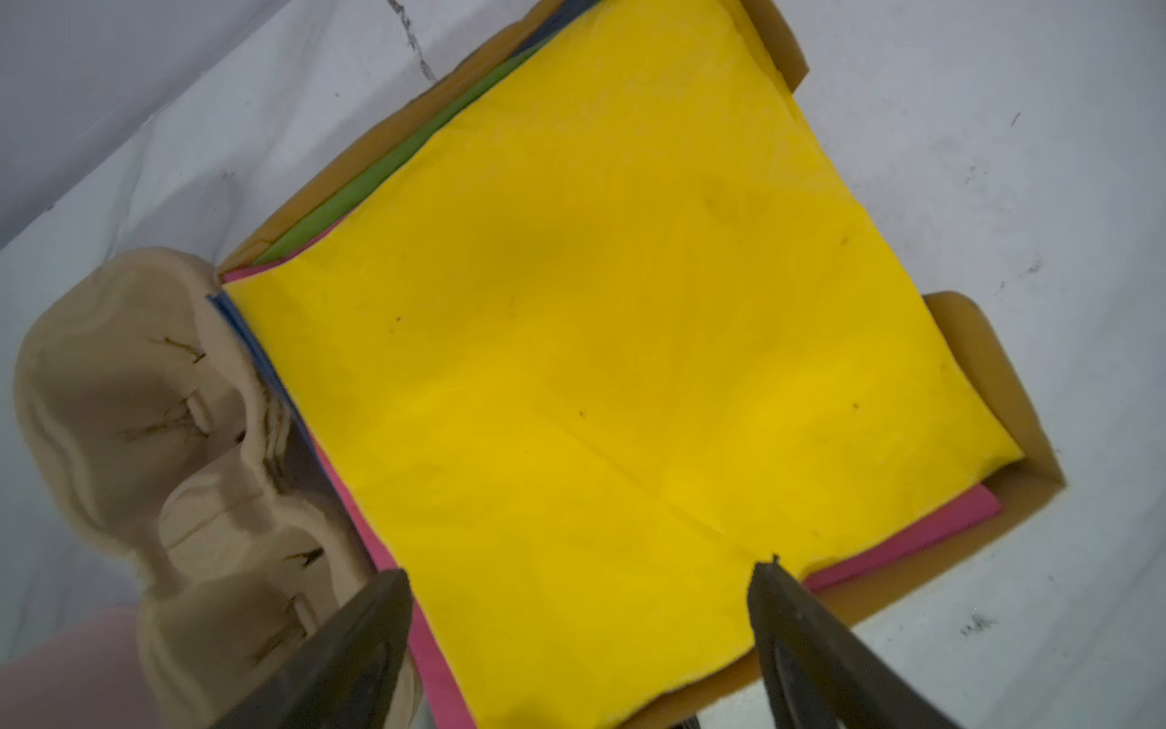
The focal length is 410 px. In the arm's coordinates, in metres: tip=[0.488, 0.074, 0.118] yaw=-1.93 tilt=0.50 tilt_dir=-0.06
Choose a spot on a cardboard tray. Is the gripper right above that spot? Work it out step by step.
Cardboard tray: at (1026, 484)
Spot straight below the gripper: (599, 515)
Offset right in the image ≈ 0.133 m
Offset up in the image ≈ 0.015 m
Image right, in the arm's axes = (cos(yaw), sin(yaw)) = (cos(-1.93), sin(-1.93)) = (-0.352, -0.936)
Image up, in the arm's axes = (-sin(yaw), cos(yaw)) = (0.936, -0.352)
Move = offset right × image right + offset up × image up = 0.133 × (-0.352, -0.936) + 0.015 × (0.936, -0.352) = (-0.033, -0.130) m
New position = tip + move = (0.488, 0.074) + (-0.033, -0.130) = (0.455, -0.056) m
Distance to move = √((-0.033)² + (-0.130)²) = 0.134 m
Lined up (within 0.02 m)? 0.134 ≥ 0.02, so no
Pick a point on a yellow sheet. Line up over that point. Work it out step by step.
Yellow sheet: at (609, 353)
Spot straight below the gripper: (599, 515)
Offset right in the image ≈ 0.003 m
Offset up in the image ≈ 0.052 m
Image right, in the arm's axes = (cos(yaw), sin(yaw)) = (cos(-1.93), sin(-1.93)) = (-0.352, -0.936)
Image up, in the arm's axes = (-sin(yaw), cos(yaw)) = (0.936, -0.352)
Move = offset right × image right + offset up × image up = 0.003 × (-0.352, -0.936) + 0.052 × (0.936, -0.352) = (0.048, -0.021) m
New position = tip + move = (0.488, 0.074) + (0.048, -0.021) = (0.536, 0.053) m
Distance to move = √(0.048² + (-0.021)²) = 0.052 m
Lined up already (within 0.02 m)? 0.052 ≥ 0.02, so no
